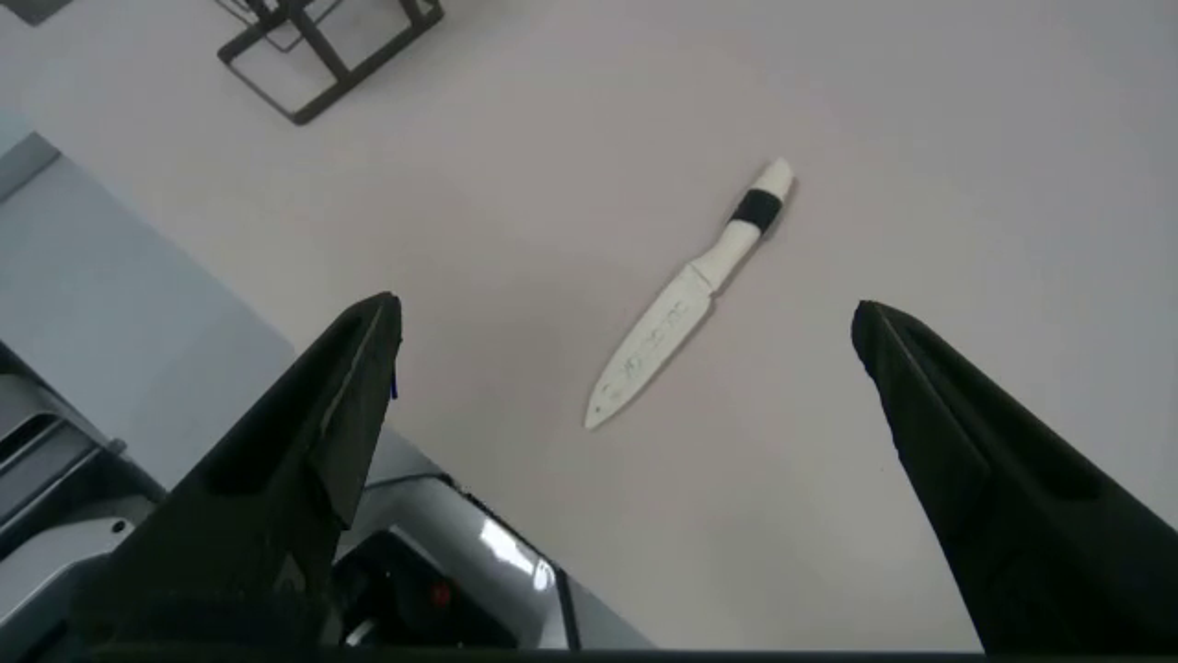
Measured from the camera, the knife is 33 cm away.
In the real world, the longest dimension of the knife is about 19 cm.
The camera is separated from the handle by 34 cm.
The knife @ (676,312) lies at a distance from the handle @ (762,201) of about 8 cm.
